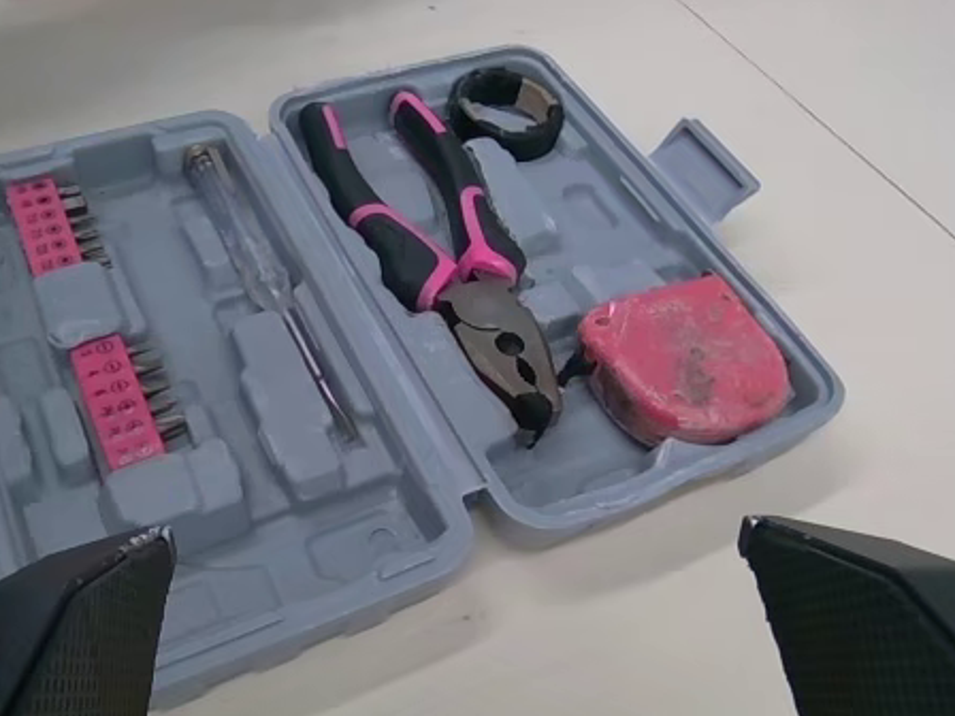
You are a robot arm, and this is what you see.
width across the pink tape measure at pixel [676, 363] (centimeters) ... 5.9
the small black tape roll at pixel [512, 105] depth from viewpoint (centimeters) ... 34.0
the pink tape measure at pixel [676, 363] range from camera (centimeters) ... 25.5
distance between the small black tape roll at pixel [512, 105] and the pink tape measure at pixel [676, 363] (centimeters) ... 14.8
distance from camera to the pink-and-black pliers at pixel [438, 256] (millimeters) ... 273
